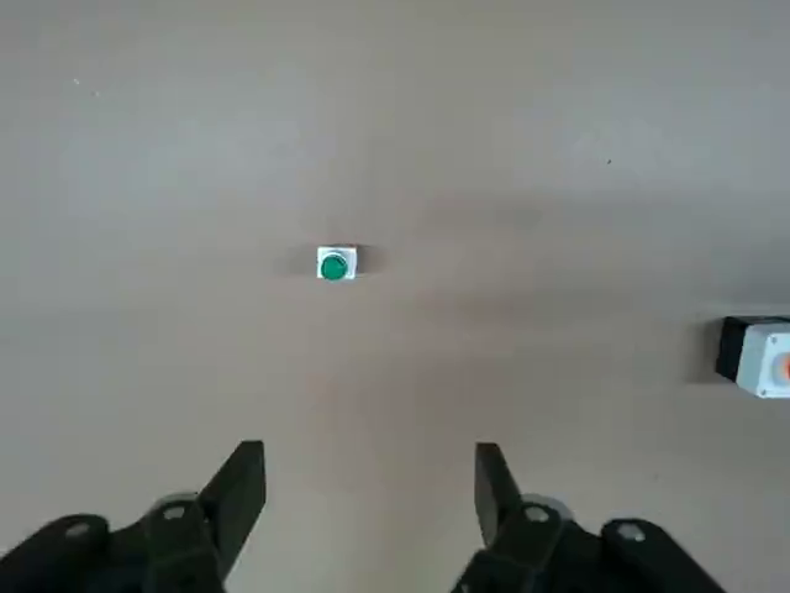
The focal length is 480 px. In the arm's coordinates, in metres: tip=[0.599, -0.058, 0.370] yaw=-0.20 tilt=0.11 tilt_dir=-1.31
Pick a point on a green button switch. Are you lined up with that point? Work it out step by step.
Green button switch: at (333, 266)
Where the gripper would land: (378, 275)
Error right in the picture ≈ -0.041 m
Error up in the picture ≈ 0.020 m
Picture right, in the arm's axes = (cos(yaw), sin(yaw)) = (cos(-0.20), sin(-0.20)) = (0.980, -0.199)
Picture up, in the arm's axes = (-sin(yaw), cos(yaw)) = (0.199, 0.980)
Move = error right * picture right + error up * picture up = -0.041 * (0.980, -0.199) + 0.020 * (0.199, 0.980) = (-0.036, 0.028) m
Target = tip + move = (0.599, -0.058) + (-0.036, 0.028) = (0.563, -0.030) m
Length of the move = sqrt((-0.036)^2 + 0.028^2) = 0.046 m
Lined up (within 0.02 m)? 0.046 >= 0.02, so no
